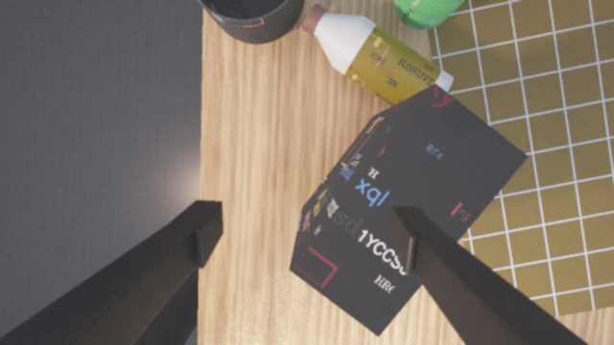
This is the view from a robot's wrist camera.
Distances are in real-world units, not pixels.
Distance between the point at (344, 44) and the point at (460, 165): 19 cm
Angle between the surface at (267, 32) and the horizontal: 89 degrees
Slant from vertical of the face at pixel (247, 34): 1 degree
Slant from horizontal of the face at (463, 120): 0 degrees
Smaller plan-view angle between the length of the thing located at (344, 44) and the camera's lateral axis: 34 degrees
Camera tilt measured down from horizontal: 85 degrees
